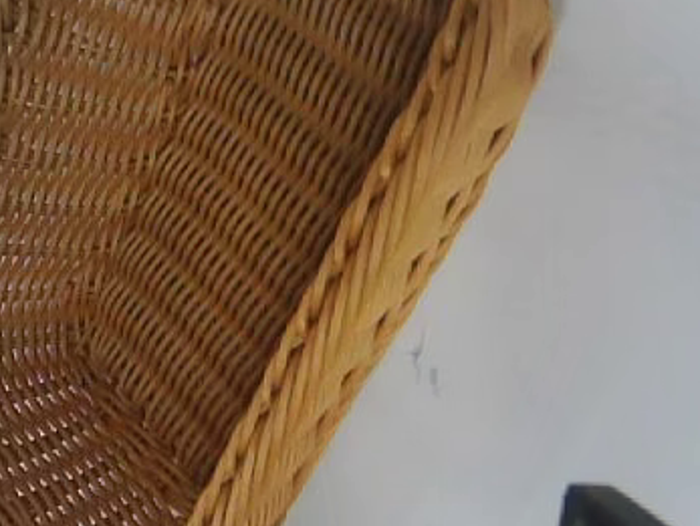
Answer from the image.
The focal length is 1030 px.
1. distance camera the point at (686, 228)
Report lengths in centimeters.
28.9 centimeters
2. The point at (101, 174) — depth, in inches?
15.7 inches
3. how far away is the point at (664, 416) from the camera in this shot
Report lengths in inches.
11.5 inches
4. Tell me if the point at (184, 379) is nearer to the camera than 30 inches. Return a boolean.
true
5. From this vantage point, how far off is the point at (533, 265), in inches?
12.4 inches
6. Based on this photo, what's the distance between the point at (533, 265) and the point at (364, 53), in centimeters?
9.2 centimeters
